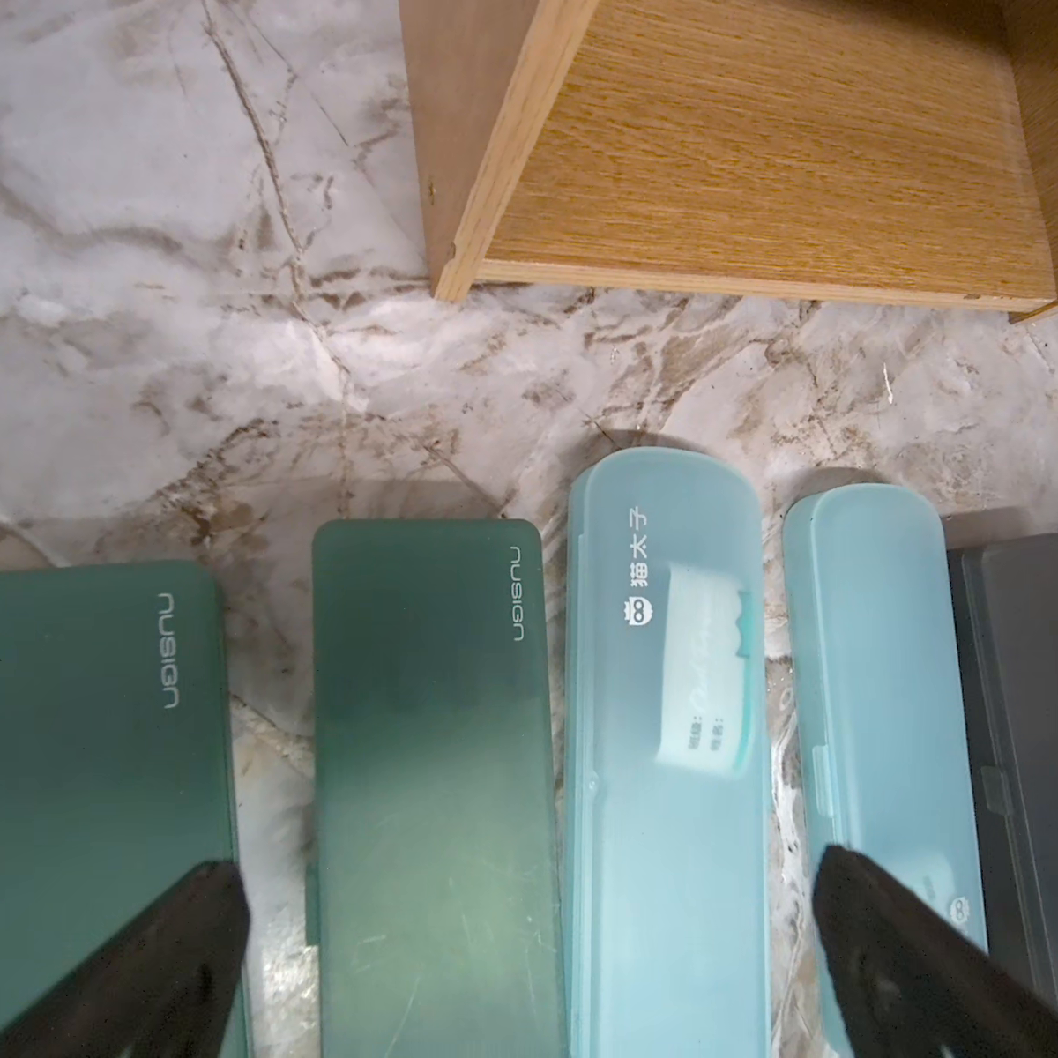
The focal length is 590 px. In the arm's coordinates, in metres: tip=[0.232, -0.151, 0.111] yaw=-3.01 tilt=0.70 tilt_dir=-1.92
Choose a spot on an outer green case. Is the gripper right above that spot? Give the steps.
Outer green case: pixel (438, 868)
Where the gripper would land: (434, 780)
Gap right in the picture ≈ 0.002 m
Gap up in the picture ≈ -0.022 m
Picture right, in the arm's axes = (cos(yaw), sin(yaw)) = (cos(-3.01), sin(-3.01)) = (-0.991, -0.131)
Picture up, in the arm's axes = (-sin(yaw), cos(yaw)) = (0.131, -0.991)
Move = gap right × picture right + gap up × picture up = 0.002 × (-0.991, -0.131) + (-0.022) × (0.131, -0.991) = (-0.005, 0.022) m
Target = tip + move = (0.232, -0.151) + (-0.005, 0.022) = (0.227, -0.129) m
Distance to move = √((-0.005)² + 0.022²) = 0.023 m
Lined up (within 0.02 m)? 0.023 ≥ 0.02, so no
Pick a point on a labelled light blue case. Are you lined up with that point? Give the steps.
Labelled light blue case: pixel (879, 699)
Where the gripper would land: (434, 780)
Gap right in the picture ≈ 0.180 m
Gap up in the picture ≈ 0.013 m
Picture right, in the arm's axes = (cos(yaw), sin(yaw)) = (cos(-3.01), sin(-3.01)) = (-0.991, -0.131)
Picture up, in the arm's axes = (-sin(yaw), cos(yaw)) = (0.131, -0.991)
Move = gap right × picture right + gap up × picture up = 0.180 × (-0.991, -0.131) + 0.013 × (0.131, -0.991) = (-0.177, -0.036) m
Target = tip + move = (0.232, -0.151) + (-0.177, -0.036) = (0.055, -0.187) m
Distance to move = √((-0.177)² + (-0.036)²) = 0.181 m
Lined up (within 0.02 m)? 0.181 ≥ 0.02, so no
